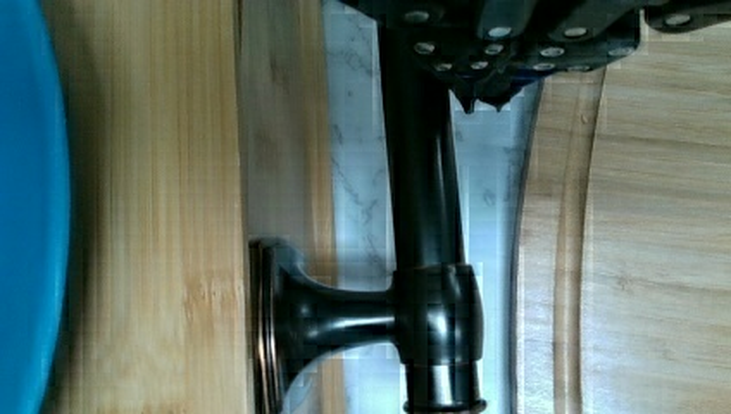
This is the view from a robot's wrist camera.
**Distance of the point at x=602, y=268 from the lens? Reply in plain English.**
Looks like 22.5 cm.

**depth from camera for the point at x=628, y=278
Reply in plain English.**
Maybe 22.3 cm.

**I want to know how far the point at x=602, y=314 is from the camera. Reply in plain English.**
I'd estimate 22.2 cm.

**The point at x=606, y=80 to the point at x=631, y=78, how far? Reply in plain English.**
~1.1 cm

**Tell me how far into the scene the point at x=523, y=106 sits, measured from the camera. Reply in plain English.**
Close to 23.7 cm.

